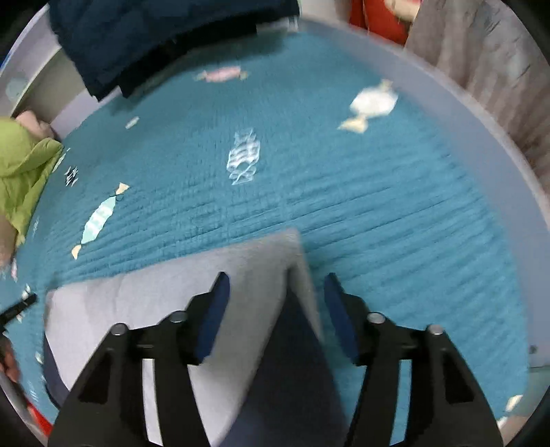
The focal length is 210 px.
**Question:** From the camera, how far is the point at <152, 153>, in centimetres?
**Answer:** 32.3 centimetres

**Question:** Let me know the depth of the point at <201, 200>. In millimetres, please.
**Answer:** 252 millimetres

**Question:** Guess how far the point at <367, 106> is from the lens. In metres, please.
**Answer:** 0.280 metres

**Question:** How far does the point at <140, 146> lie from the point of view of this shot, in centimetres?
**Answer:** 34.5 centimetres

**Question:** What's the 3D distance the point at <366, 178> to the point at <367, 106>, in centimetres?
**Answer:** 15.3 centimetres

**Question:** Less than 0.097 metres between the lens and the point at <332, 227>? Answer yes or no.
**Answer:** no

